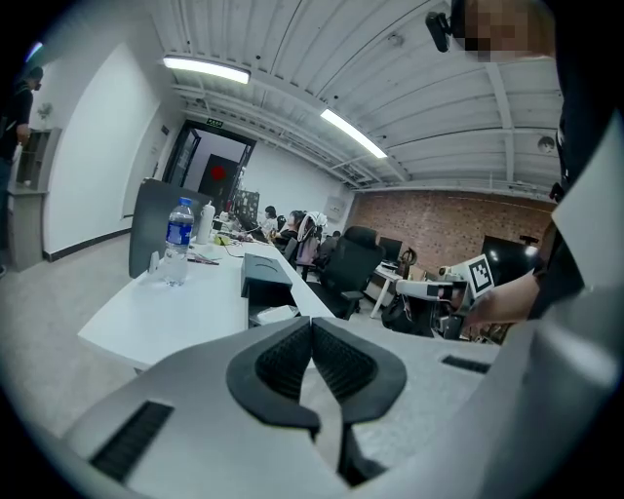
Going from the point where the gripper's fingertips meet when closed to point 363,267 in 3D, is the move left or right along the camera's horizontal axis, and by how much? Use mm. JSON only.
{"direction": "right", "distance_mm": 448}

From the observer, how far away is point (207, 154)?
109.77 inches

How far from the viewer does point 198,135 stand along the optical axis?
101.12 inches

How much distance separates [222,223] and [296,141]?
9.686 feet

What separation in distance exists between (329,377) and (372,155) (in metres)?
3.333

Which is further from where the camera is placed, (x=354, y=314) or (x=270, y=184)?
(x=270, y=184)

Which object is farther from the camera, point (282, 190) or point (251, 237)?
point (282, 190)

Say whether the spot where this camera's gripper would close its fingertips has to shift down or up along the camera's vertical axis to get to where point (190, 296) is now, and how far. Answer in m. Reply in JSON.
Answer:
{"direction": "down", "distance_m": 0.073}

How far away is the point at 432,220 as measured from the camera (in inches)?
90.32

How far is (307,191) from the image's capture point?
383.5 cm

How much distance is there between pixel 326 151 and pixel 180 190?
136.83 inches

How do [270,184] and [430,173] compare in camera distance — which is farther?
[270,184]

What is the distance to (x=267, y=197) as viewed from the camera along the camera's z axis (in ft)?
11.276

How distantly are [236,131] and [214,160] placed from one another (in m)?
0.890

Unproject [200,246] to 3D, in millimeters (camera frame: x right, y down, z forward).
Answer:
(-553, -8, 631)

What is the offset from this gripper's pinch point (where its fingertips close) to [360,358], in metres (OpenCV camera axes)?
(0.015, -0.003, -0.054)

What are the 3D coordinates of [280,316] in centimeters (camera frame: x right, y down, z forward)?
(-7.3, 16.2, 32.4)

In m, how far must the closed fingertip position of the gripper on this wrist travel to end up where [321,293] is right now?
1.190

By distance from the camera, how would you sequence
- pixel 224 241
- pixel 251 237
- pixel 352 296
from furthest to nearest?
1. pixel 251 237
2. pixel 352 296
3. pixel 224 241

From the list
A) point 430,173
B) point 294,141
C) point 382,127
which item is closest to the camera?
point 382,127

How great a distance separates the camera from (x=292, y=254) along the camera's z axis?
5.732ft

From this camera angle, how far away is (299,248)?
1.768m

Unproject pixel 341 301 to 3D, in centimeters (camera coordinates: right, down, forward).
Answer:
(26.2, 46.5, 120.2)

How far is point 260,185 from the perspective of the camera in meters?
3.303

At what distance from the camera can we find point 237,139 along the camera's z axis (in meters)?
2.809

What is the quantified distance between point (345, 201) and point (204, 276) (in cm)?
449.0

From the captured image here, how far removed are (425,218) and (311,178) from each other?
2.926 metres
